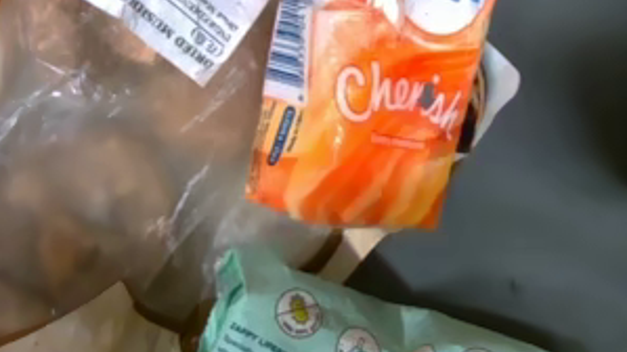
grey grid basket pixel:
can't see any grey grid basket
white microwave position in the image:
not in frame
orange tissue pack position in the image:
[374, 82]
